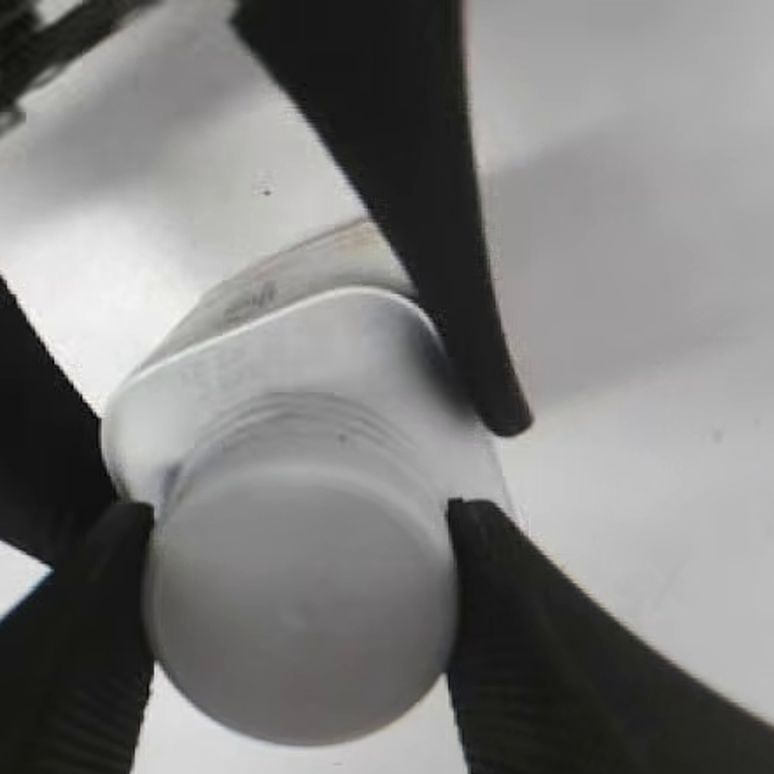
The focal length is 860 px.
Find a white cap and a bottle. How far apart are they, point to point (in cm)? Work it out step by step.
White cap: at (300, 612), depth ≈ 10.1 cm
Bottle: at (300, 433), depth ≈ 10.3 cm
Offset across the image ≈ 2.1 cm
Depth offset = 10.3 - 10.1 = 0.2 cm
Total distance = √(offset across the image² + depth offset²) = √(2.1² + 0.2²) = 2.1 cm
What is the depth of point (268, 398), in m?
0.116
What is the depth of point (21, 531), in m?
0.120
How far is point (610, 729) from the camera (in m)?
0.068
